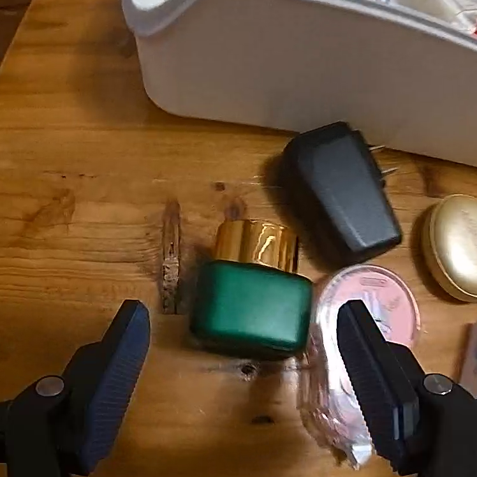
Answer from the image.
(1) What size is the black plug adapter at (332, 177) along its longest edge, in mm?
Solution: 56
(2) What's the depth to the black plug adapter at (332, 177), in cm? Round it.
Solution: 15
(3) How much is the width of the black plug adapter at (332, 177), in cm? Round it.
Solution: 4
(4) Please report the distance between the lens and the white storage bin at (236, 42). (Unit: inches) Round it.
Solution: 5
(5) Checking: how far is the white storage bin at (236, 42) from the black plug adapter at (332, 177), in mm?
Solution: 63
